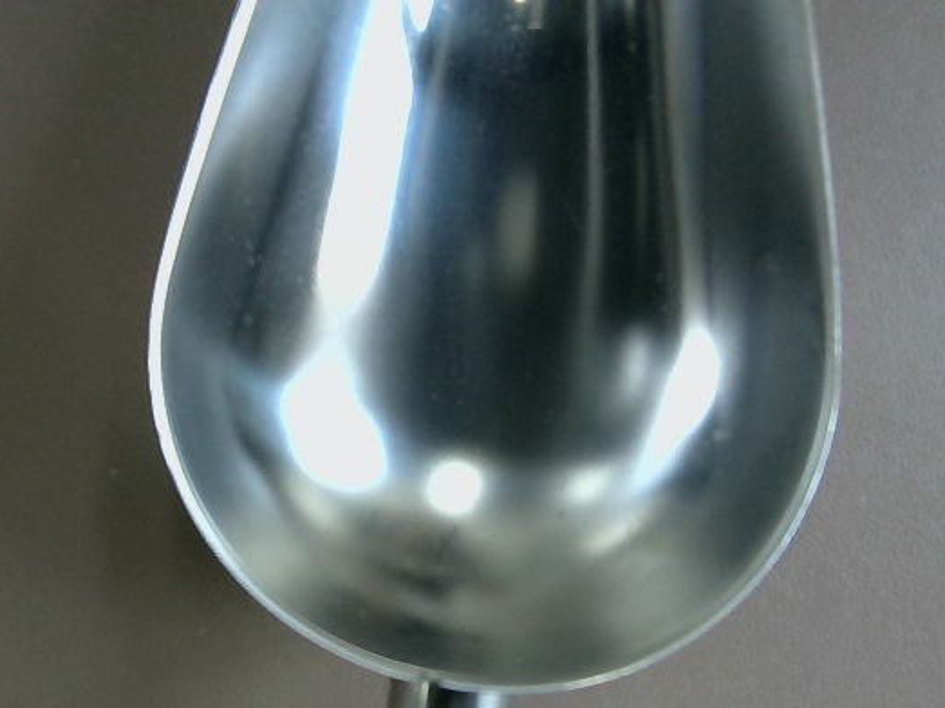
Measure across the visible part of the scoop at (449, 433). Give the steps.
True size: about 9.7 cm
Opposite edges: (159, 433), (830, 433)
Apparent size = 830 - 159 = 671 px
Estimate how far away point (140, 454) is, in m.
0.164
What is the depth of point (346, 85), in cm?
13.4
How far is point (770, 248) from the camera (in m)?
0.132
